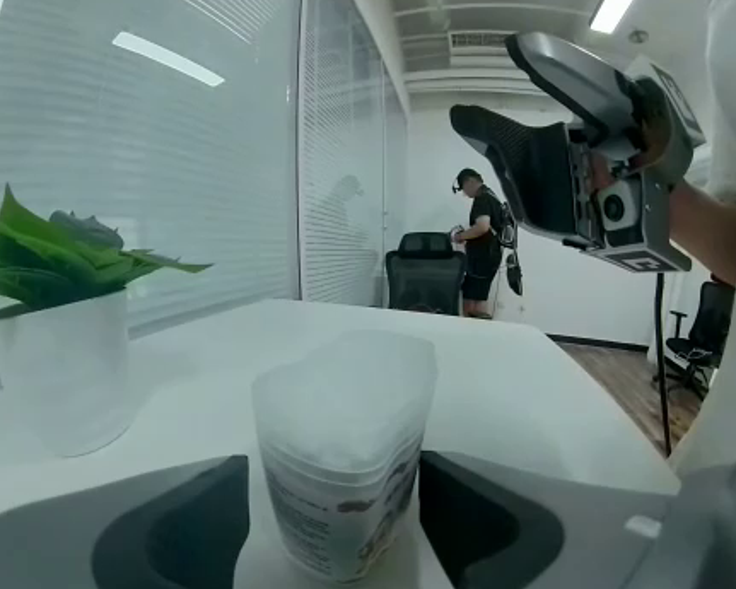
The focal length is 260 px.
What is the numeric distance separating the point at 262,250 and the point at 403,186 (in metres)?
2.132

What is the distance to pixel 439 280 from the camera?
1.553 metres

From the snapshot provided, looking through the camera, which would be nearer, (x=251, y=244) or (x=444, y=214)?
(x=251, y=244)

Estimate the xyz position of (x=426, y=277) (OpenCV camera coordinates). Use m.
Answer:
(0.353, -0.107, 1.576)

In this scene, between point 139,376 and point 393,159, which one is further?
point 393,159

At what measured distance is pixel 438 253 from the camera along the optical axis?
158.7 centimetres

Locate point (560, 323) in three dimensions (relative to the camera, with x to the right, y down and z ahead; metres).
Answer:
(2.202, 0.269, 2.613)

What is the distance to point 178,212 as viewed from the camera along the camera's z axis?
1.240 ft

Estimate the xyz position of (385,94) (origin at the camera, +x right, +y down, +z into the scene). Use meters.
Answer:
(0.143, -1.394, 1.610)

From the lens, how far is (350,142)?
1073mm

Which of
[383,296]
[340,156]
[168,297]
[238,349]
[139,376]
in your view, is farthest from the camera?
[383,296]

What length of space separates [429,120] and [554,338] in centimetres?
276.7

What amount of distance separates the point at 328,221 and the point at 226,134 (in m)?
0.484

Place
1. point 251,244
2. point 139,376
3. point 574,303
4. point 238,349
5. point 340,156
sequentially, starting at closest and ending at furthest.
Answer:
point 139,376
point 238,349
point 251,244
point 340,156
point 574,303

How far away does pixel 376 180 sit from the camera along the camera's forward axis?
1479mm

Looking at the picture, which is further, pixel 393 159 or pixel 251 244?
pixel 393 159

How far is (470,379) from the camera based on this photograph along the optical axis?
235 millimetres

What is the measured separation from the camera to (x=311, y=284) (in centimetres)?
81.3

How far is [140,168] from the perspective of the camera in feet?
0.980

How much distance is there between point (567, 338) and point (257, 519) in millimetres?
3463

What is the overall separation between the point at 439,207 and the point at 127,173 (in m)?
2.750

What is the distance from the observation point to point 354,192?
114.7cm

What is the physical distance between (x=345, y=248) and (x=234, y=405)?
95.0 centimetres
